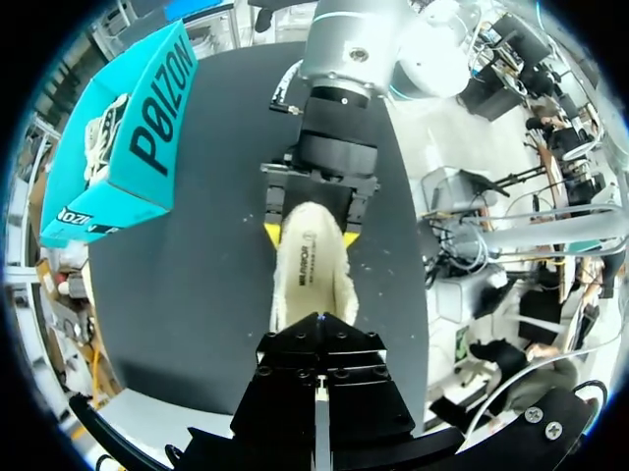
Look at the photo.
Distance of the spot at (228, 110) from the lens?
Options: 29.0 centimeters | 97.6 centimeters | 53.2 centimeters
29.0 centimeters
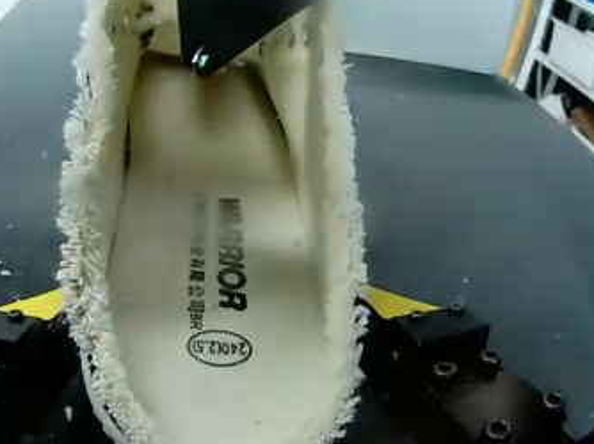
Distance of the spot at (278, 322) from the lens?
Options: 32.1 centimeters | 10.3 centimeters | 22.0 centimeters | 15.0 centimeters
10.3 centimeters
